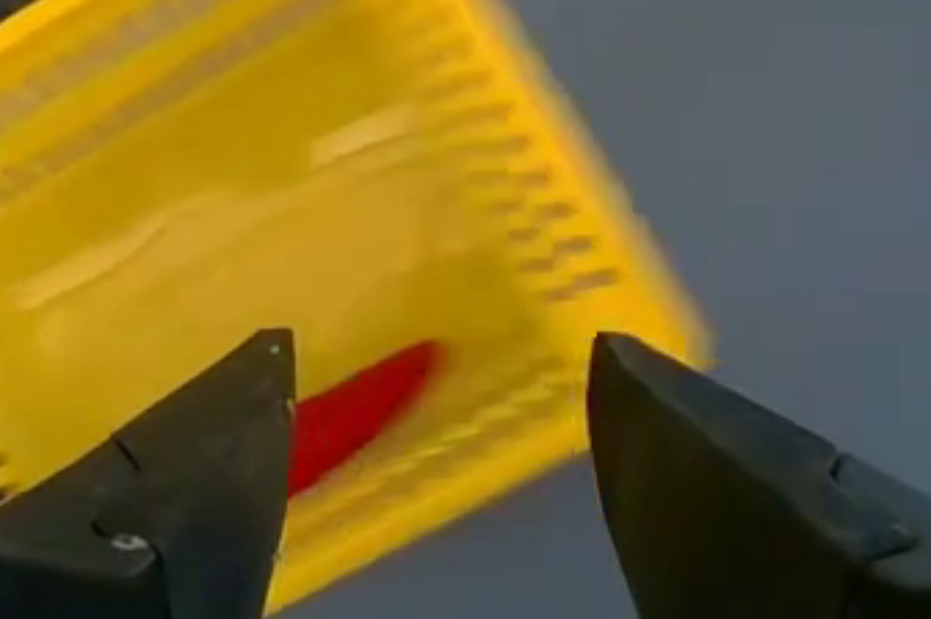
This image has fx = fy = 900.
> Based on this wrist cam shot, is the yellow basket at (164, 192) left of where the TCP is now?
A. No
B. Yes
B
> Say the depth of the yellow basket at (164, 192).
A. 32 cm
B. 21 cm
B
